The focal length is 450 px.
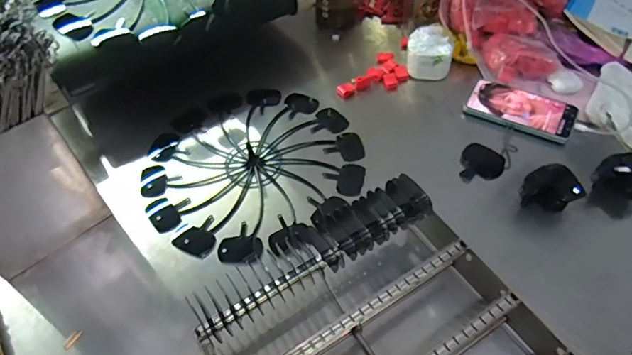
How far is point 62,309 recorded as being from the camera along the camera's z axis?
0.761m

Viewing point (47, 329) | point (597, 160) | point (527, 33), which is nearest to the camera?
point (47, 329)

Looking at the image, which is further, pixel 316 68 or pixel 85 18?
pixel 316 68

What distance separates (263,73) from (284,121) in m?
0.289

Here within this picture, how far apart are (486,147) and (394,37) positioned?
364 mm

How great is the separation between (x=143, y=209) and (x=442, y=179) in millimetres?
446

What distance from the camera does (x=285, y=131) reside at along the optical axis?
2.382 ft

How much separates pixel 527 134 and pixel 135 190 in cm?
59.0

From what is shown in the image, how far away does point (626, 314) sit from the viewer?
55.7cm

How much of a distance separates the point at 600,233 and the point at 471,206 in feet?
0.556

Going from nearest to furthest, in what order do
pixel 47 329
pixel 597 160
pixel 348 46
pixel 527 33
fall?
1. pixel 47 329
2. pixel 597 160
3. pixel 527 33
4. pixel 348 46

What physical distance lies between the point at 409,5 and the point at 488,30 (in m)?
0.150

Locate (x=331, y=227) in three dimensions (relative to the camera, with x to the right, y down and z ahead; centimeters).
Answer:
(2.2, 6.9, 61.7)

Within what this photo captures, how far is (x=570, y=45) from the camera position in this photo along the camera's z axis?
781 mm

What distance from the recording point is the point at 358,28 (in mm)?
942

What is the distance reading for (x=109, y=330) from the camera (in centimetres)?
79.2

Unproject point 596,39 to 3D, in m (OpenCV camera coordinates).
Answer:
(0.489, -0.241, 0.785)

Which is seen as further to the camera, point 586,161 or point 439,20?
point 439,20

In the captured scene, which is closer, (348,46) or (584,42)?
(584,42)

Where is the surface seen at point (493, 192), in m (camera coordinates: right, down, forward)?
(0.264, 0.023, 0.671)

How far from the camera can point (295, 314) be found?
597mm

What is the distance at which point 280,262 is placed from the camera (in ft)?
1.981

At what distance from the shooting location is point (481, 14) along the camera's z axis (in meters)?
0.784
